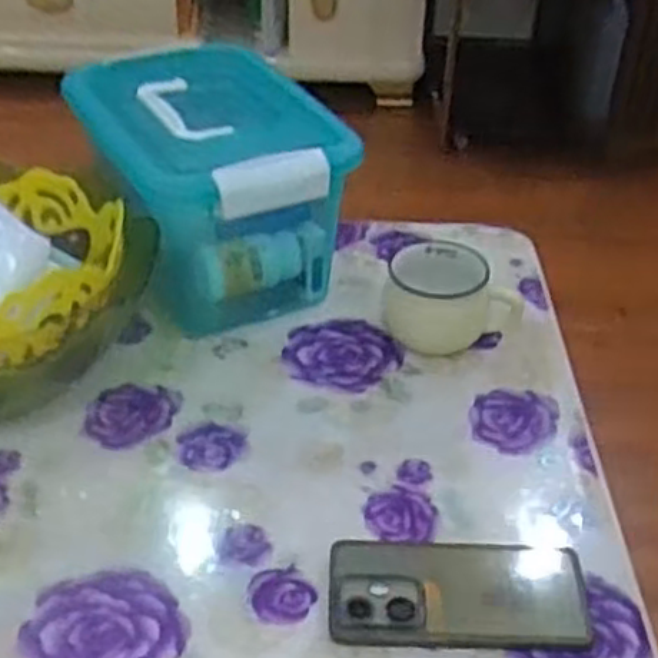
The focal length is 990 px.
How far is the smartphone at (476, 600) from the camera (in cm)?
61.4
